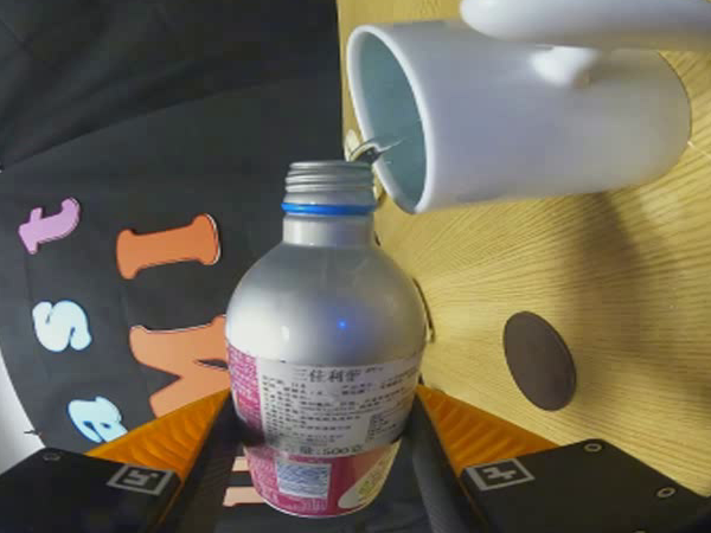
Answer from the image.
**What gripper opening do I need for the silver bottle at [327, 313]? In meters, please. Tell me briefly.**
Measured across, the silver bottle at [327, 313] comes to 0.057 meters.

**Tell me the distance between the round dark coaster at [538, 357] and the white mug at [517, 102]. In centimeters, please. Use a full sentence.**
The distance separating the round dark coaster at [538, 357] and the white mug at [517, 102] is roughly 21.6 centimeters.

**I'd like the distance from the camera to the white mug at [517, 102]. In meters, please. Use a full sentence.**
The z-distance from the camera to the white mug at [517, 102] is 0.083 meters.

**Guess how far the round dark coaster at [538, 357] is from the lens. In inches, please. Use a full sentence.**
The camera sees the round dark coaster at [538, 357] at a depth of 8.9 inches.

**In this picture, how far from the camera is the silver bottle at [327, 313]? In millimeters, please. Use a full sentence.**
The silver bottle at [327, 313] appears at a camera distance of 99 millimeters.

